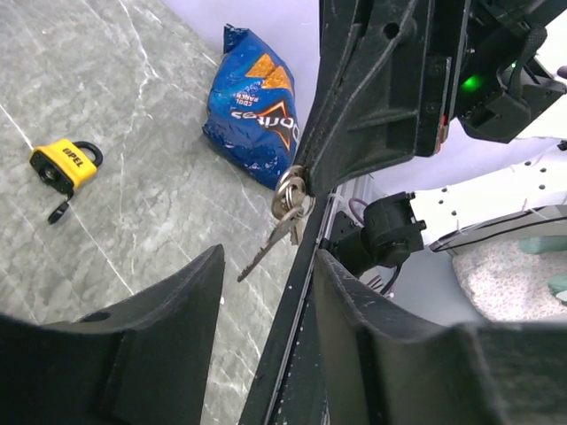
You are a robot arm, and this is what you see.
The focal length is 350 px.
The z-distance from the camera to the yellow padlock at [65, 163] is 33 cm.
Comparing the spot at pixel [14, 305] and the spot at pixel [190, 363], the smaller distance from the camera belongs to the spot at pixel [190, 363].
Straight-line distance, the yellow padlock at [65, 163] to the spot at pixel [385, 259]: 40 cm.
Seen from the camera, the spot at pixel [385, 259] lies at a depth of 48 cm.
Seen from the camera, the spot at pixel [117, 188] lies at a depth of 38 cm.
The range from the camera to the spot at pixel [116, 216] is 37 cm.
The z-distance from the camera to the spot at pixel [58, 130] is 37 cm.
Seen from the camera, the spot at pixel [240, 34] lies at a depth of 60 cm.
